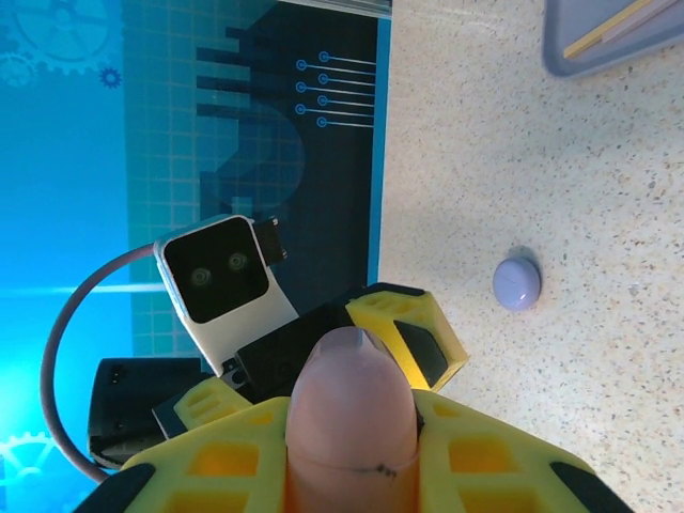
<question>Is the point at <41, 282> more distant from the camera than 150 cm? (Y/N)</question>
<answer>N.</answer>
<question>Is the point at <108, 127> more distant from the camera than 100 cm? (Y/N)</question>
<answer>N.</answer>
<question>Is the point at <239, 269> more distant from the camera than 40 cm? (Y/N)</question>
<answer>N.</answer>
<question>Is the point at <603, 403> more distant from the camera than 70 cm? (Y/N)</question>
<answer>N.</answer>
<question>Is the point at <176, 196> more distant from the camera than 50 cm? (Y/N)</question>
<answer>Y.</answer>
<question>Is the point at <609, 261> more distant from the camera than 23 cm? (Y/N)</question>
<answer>Y.</answer>
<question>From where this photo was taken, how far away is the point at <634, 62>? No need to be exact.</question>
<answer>29 cm.</answer>
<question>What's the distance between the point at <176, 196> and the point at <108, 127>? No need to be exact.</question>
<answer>14 cm.</answer>
